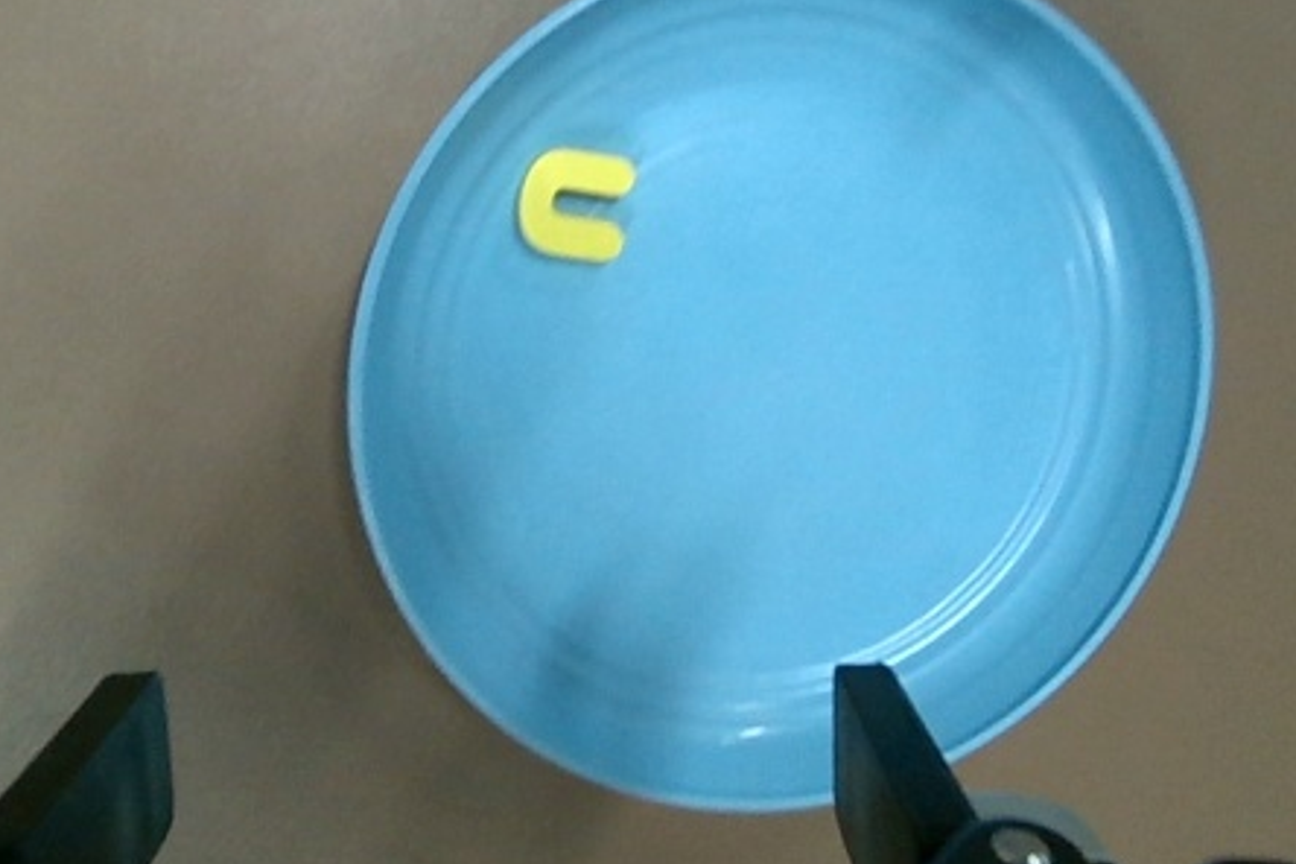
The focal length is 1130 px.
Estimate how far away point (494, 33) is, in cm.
25.1
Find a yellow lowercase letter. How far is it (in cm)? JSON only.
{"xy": [573, 208], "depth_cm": 25.3}
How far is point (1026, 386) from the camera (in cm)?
27.5
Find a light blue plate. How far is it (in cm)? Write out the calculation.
Position in the image: (1040, 153)
Edge pixels: (361, 508), (1197, 229)
Span in the image = √((1197 − 361)² + (508 − 229)²) = 881 px
Physical span ≈ 19.7 cm
Distance = focal length × physical span / span in the image = 1130 × 19.7 / 881 = 25.3 cm
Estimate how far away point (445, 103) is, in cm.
25.1
